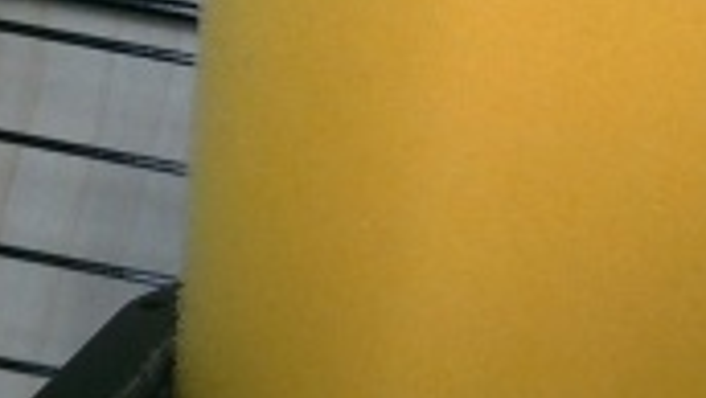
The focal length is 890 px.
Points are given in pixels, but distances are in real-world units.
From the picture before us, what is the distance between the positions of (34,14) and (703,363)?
0.514 feet

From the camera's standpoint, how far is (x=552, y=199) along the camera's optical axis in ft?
0.22

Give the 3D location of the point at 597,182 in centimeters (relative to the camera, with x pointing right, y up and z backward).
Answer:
(1.8, 0.1, -6.6)

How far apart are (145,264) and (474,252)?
12.1cm

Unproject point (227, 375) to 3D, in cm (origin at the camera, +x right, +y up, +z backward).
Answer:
(-1.0, -1.4, -7.2)

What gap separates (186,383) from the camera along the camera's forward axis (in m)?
0.08

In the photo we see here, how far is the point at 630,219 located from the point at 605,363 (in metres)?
0.01

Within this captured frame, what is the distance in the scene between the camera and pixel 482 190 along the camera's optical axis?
2.61 inches

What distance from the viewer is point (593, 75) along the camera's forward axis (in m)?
0.07

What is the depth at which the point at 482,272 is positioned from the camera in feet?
0.22

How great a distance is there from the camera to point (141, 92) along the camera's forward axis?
181 mm

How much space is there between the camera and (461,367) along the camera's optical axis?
0.07 metres

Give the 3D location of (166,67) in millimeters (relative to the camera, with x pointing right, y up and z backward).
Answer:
(-35, 25, -181)

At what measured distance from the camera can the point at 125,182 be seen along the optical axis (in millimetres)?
179

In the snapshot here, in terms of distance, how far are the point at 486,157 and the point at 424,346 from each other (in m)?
0.01

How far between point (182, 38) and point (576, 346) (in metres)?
0.13

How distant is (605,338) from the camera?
0.213 feet

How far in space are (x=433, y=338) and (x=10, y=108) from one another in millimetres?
139
